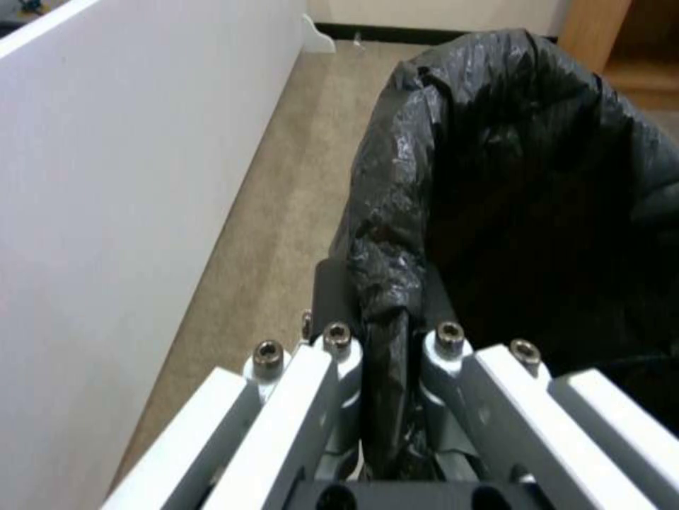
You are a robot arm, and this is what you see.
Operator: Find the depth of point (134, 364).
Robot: It's roughly 20.2 in from the lens.
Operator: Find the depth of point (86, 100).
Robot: It's roughly 15.8 in from the lens.
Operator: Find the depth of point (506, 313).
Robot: It's roughly 8.2 in from the lens.
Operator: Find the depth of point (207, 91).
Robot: It's roughly 26.4 in from the lens.
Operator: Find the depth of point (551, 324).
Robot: It's roughly 8.0 in from the lens.
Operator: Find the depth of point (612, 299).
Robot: It's roughly 7.4 in from the lens.
